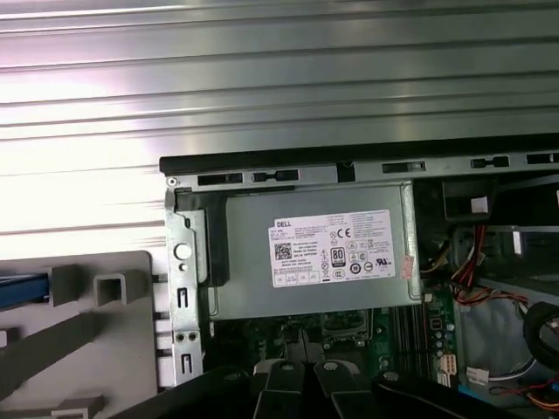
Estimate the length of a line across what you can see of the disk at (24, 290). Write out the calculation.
Actual span ≈ 2.4 cm
Edges: (22, 277), (26, 304)
Span in pixels = √((26 - 22)² + (304 - 277)²) = 27 px
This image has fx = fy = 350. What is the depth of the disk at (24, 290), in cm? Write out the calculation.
Distance from the camera = focal length · actual span / span in pixels = 350 · 2.4 / 27 = 31.1 cm
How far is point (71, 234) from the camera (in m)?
0.371
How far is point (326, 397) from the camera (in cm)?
10.1
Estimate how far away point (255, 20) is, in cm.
38.4
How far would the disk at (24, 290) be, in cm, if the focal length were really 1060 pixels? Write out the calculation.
Distance from the camera = focal length · actual span / span in pixels = 1060 · 2.4 / 27 = 94.2 cm
